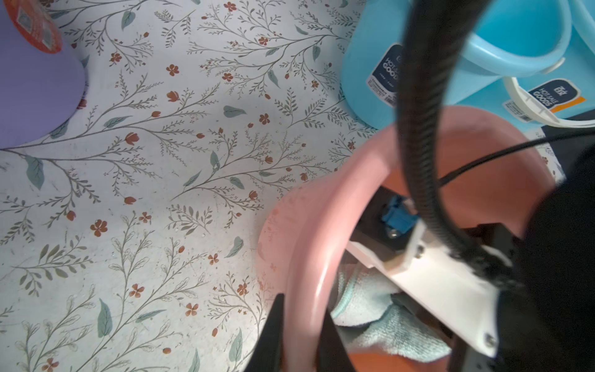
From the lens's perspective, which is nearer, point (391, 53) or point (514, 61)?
point (514, 61)

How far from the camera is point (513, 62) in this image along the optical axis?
182mm

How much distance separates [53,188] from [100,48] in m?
0.182

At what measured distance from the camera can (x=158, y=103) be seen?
0.282 m

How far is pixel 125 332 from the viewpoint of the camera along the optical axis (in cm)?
22.1

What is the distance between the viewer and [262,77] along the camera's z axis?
32.6 cm

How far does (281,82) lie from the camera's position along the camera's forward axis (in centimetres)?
33.2

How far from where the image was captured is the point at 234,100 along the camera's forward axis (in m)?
0.307

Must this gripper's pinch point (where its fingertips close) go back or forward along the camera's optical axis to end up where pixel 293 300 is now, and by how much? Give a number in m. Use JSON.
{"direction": "back", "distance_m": 0.027}

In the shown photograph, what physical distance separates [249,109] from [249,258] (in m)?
0.197

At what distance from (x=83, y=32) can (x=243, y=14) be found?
0.727 feet

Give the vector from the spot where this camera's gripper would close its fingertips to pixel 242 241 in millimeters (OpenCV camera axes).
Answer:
(-70, 16, 172)

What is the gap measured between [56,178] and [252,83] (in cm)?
26.2

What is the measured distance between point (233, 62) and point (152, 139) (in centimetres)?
16.0

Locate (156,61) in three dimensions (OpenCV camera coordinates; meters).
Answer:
(-0.199, -0.164, 0.294)

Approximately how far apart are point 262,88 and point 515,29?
12.72 inches

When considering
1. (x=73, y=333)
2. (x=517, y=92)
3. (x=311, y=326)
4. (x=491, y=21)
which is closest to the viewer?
(x=311, y=326)

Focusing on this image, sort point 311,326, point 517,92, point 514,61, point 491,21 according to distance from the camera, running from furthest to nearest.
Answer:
point 517,92, point 491,21, point 514,61, point 311,326

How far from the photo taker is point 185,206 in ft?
0.858

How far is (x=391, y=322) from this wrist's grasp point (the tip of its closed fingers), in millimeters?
119

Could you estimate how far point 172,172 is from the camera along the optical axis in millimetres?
267

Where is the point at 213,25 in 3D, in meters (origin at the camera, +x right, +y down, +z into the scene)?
(-0.131, -0.236, 0.327)

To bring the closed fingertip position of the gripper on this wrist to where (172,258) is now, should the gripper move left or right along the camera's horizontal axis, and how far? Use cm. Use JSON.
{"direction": "left", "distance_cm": 14.8}

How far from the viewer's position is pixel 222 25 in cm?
33.1

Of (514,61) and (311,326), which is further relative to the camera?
(514,61)

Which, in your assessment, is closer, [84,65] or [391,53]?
[391,53]

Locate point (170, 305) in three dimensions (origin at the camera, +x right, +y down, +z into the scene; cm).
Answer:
(-14.4, 12.6, 23.6)
